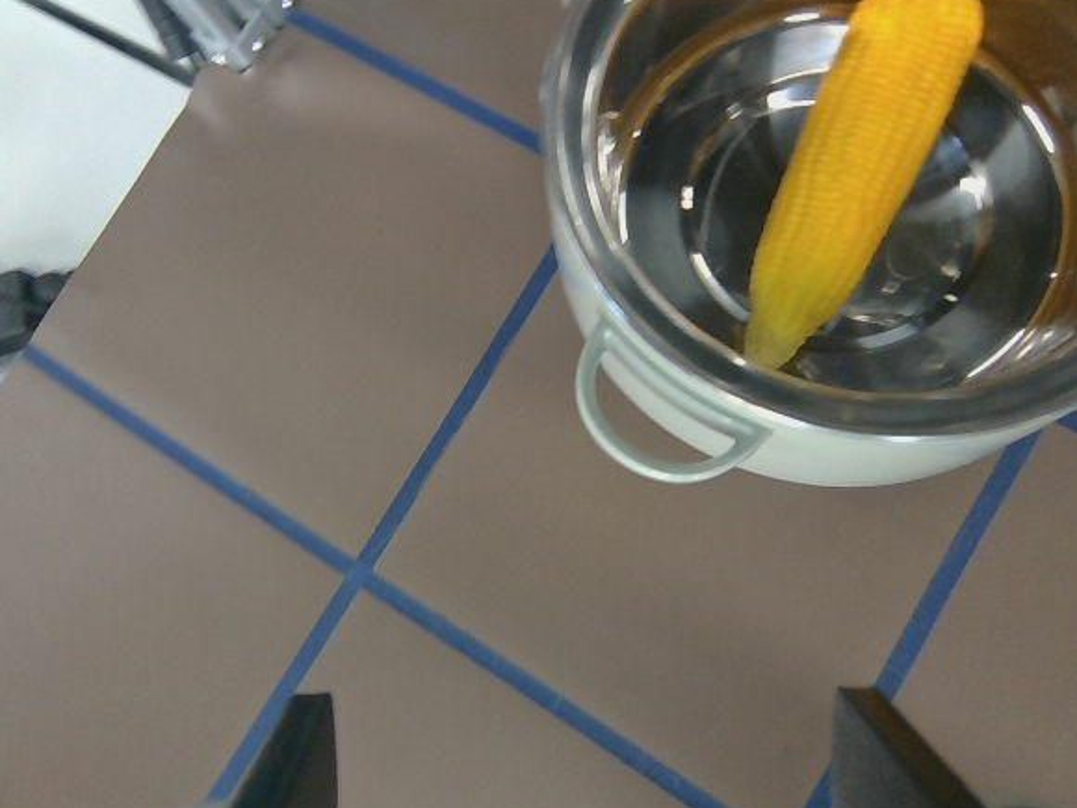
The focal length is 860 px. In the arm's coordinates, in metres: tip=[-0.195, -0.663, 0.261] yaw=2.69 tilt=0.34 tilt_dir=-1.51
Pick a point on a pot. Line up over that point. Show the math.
Pot: pixel (687, 64)
Where the gripper would land: (629, 628)
Offset right in the picture ~ 0.036 m
Offset up in the picture ~ 0.249 m
Picture right, in the arm's axes = (cos(yaw), sin(yaw)) = (cos(2.69), sin(2.69)) = (-0.900, 0.436)
Picture up, in the arm's axes = (-sin(yaw), cos(yaw)) = (-0.436, -0.900)
Move = offset right * picture right + offset up * picture up = 0.036 * (-0.900, 0.436) + 0.249 * (-0.436, -0.900) = (-0.141, -0.208) m
Target = tip + move = (-0.195, -0.663) + (-0.141, -0.208) = (-0.336, -0.871) m
Length of the move = sqrt((-0.141)**2 + (-0.208)**2) = 0.251 m
Lined up to begin with (within 0.02 m)? 0.251 >= 0.02, so no
